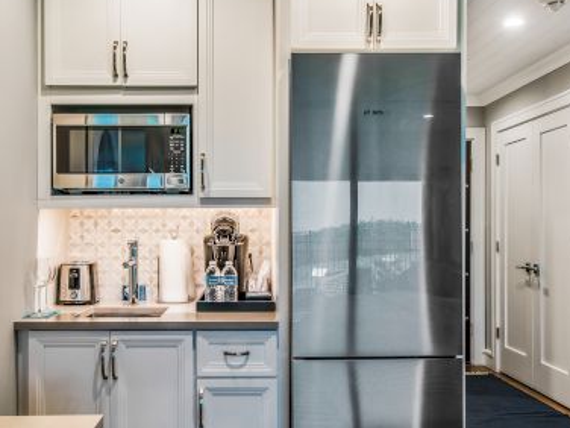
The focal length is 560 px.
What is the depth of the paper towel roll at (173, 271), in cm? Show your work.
Edge pixels: (175, 238), (175, 303)
Actual span ≈ 30.1 cm
Apparent span = 303 - 238 = 65 px
Depth = focal length × actual span / apparent span = 560 × 30.1 / 65 = 259.3 cm
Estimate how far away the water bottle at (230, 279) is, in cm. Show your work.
Edge pixels: (229, 260), (229, 302)
Actual span ≈ 17.8 cm
Apparent span = 302 - 260 = 42 px
Depth = focal length × actual span / apparent span = 560 × 17.8 / 42 = 237.3 cm
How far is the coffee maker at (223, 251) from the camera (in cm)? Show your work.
Edge pixels: (235, 218), (238, 298)
Actual span ≈ 36.3 cm
Apparent span = √((238 - 235)² + (298 - 218)²) = 80 px
Depth = focal length × actual span / apparent span = 560 × 36.3 / 80 = 254.1 cm
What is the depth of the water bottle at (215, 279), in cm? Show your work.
Edge pixels: (214, 260), (214, 302)
Actual span ≈ 17.8 cm
Apparent span = 302 - 260 = 42 px
Depth = focal length × actual span / apparent span = 560 × 17.8 / 42 = 237.3 cm
